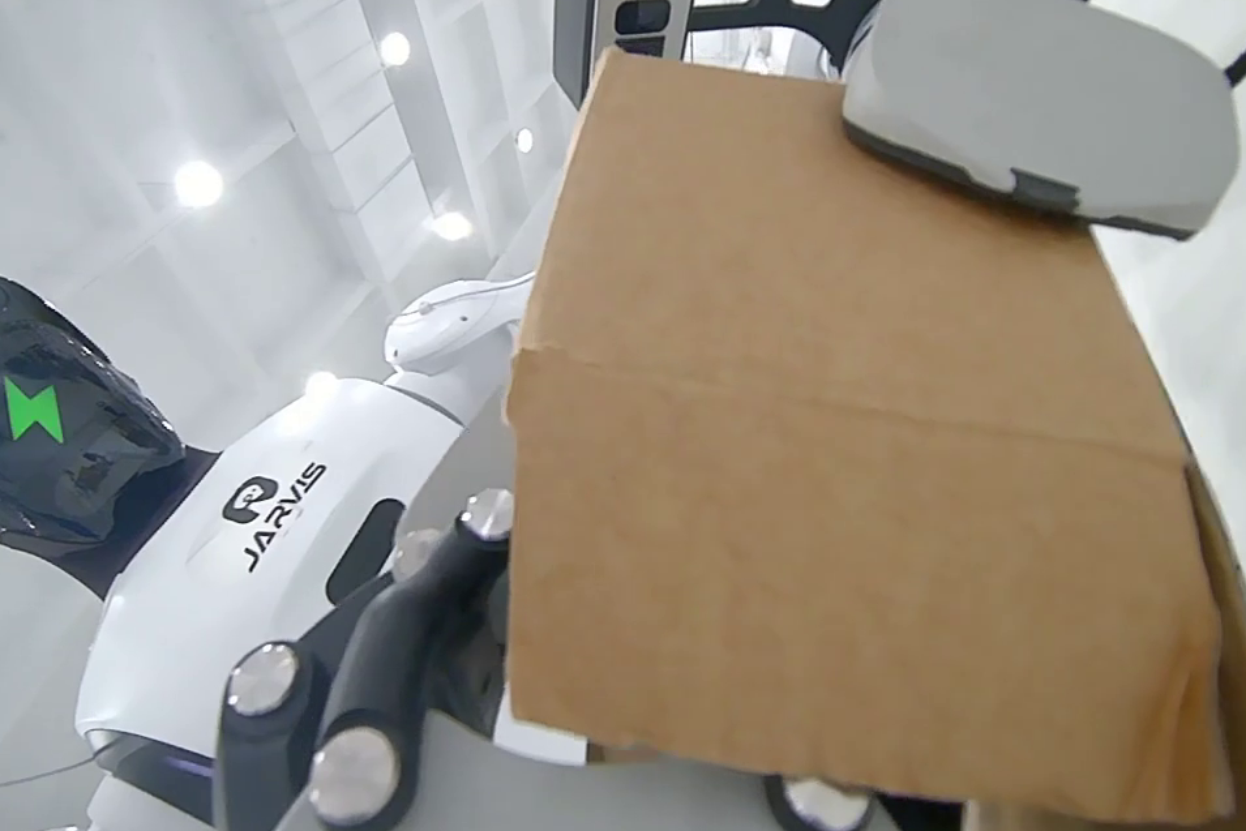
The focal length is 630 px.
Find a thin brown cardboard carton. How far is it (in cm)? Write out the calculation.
Pixel: (853, 487)
Endpoints: (511, 387), (1185, 484)
Span in the image = sqrt((1185 - 511)**2 + (484 - 387)**2) = 681 px
Actual span ~ 7.5 cm
Depth = focal length * actual span / span in the image = 630 * 7.5 / 681 = 6.9 cm
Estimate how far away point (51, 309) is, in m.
0.460
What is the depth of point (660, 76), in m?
0.107
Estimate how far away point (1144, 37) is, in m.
0.095
